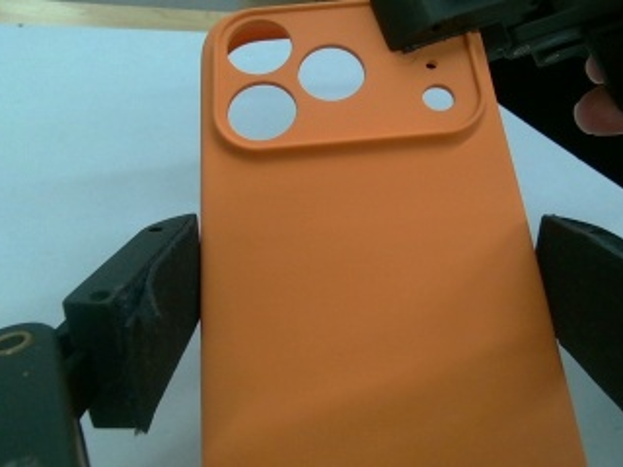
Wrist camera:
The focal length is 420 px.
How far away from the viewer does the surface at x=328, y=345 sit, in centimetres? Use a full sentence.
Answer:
In this image, the depth of the surface at x=328, y=345 is roughly 8 centimetres.
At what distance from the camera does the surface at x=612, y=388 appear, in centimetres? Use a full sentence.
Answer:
The surface at x=612, y=388 sits 7 centimetres from the camera.
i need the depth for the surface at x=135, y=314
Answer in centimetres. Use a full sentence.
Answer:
The distance from the camera to the surface at x=135, y=314 is 6 centimetres.
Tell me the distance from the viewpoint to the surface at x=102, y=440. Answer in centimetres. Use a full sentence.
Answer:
The depth of the surface at x=102, y=440 is 13 centimetres.
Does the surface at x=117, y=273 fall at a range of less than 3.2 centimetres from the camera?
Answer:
nope
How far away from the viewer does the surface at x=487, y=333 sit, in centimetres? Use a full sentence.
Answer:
The range from the camera to the surface at x=487, y=333 is 8 centimetres.
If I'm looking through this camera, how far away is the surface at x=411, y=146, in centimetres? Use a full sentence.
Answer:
The image puts the surface at x=411, y=146 at a depth of 9 centimetres.
